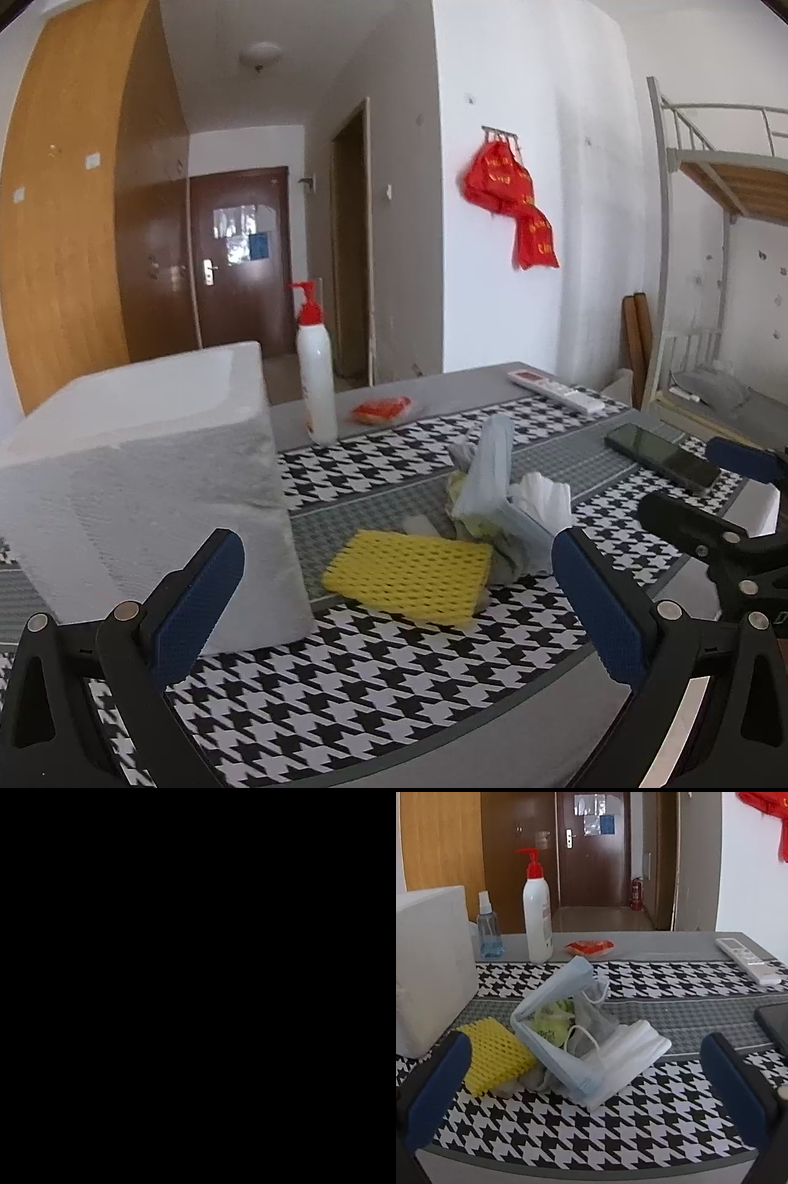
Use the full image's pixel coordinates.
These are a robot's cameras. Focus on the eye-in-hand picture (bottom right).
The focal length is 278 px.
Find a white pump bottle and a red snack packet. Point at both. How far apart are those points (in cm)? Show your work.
White pump bottle: at (537, 913), depth: about 45.3 cm
Red snack packet: at (589, 947), depth: about 49.3 cm
Gap across the image: about 10.3 cm
Depth gap = 49.3 - 45.3 = 4.0 cm
Distance = sqrt(gap across the image^2 + depth gap^2) = sqrt(10.3^2 + 4.0^2) = 11.0 cm
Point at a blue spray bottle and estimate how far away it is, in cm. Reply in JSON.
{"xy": [489, 931], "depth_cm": 49.6}
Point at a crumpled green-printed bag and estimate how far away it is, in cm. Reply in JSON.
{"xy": [555, 1019], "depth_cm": 25.3}
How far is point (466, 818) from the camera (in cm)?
129.6
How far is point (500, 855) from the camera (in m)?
1.654
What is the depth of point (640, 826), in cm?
350.8
